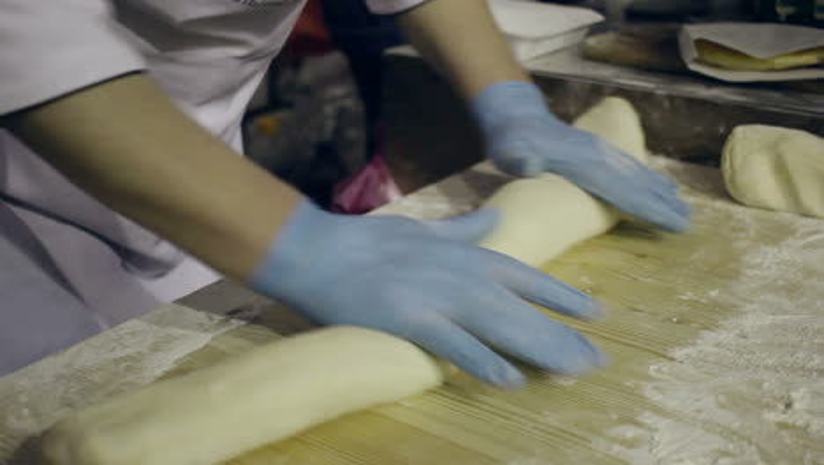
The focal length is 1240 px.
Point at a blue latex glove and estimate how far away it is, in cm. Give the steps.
Pixel: (428, 291)
Edge pixels: (273, 245), (604, 358)
Size in the image = sqrt((604 - 273)^2 + (358 - 245)^2) = 350 px
True size: about 20.5 cm
Distance from the camera = focal length * true size / size in the image = 1240 * 20.5 / 350 = 72.6 cm
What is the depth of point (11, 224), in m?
0.87
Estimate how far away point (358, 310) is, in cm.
72.7
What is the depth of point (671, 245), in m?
0.86
